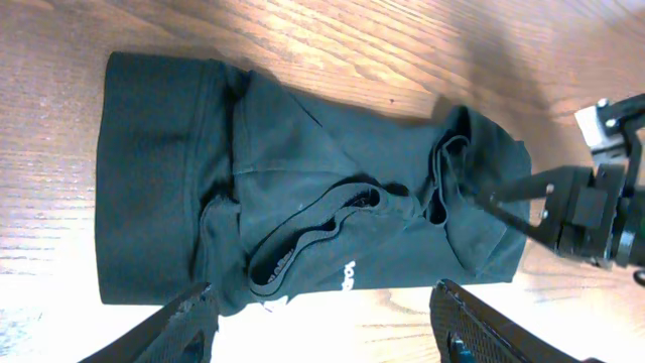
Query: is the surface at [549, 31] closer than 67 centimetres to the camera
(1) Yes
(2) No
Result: (1) Yes
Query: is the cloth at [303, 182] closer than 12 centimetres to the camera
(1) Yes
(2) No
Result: (2) No
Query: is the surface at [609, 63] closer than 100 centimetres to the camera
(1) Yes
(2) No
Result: (1) Yes
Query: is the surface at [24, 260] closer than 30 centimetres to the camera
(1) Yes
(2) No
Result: (1) Yes
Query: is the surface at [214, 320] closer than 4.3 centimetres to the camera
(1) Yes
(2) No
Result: (2) No
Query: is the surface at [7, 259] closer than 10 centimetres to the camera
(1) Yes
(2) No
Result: (2) No
